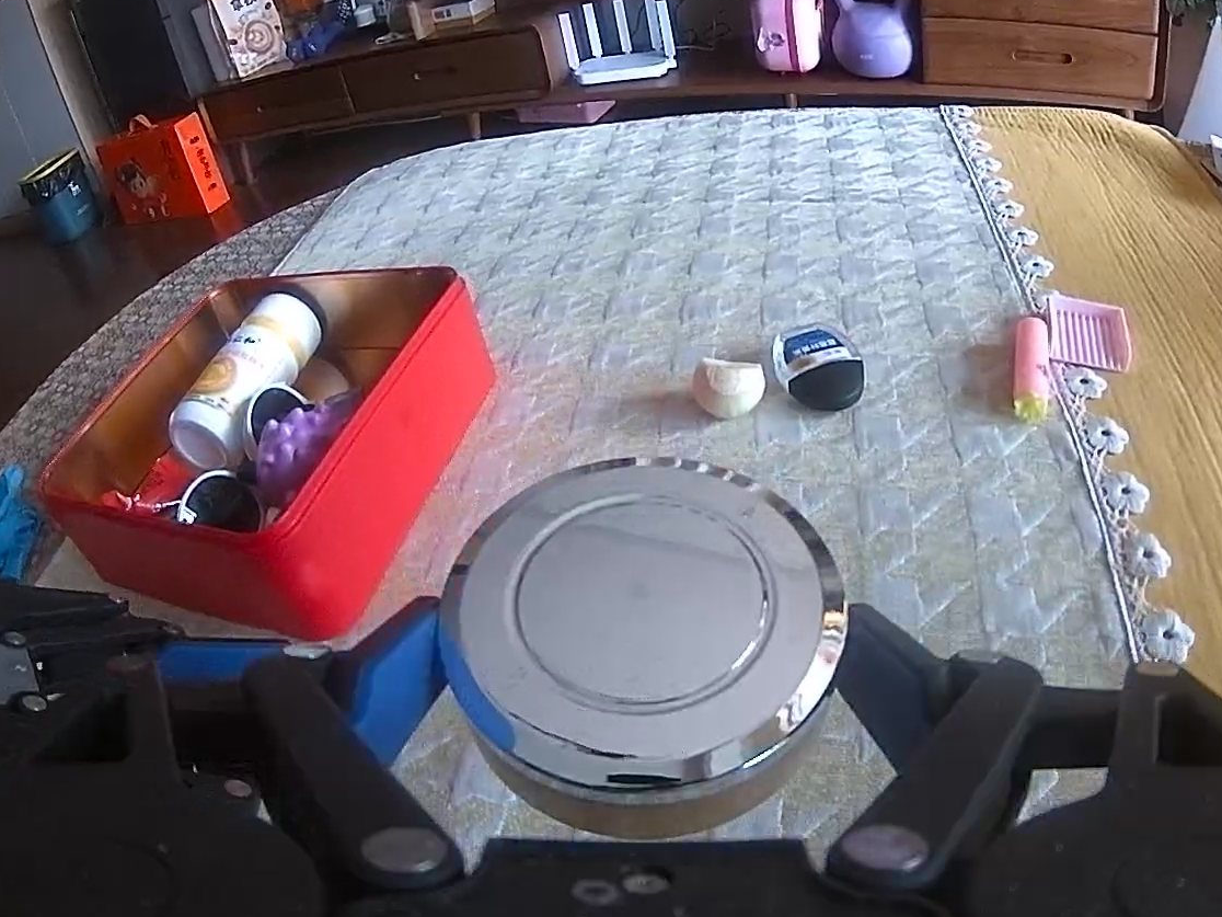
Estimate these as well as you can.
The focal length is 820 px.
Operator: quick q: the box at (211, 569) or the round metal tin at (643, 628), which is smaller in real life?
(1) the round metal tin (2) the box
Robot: (1)
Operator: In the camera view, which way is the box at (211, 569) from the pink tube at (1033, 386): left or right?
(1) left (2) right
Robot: (1)
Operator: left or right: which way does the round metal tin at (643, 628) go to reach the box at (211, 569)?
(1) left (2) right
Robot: (1)
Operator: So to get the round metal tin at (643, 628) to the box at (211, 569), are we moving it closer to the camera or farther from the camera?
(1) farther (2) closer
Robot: (1)
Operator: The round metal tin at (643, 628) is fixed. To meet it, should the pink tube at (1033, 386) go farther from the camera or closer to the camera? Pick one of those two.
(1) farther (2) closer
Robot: (2)
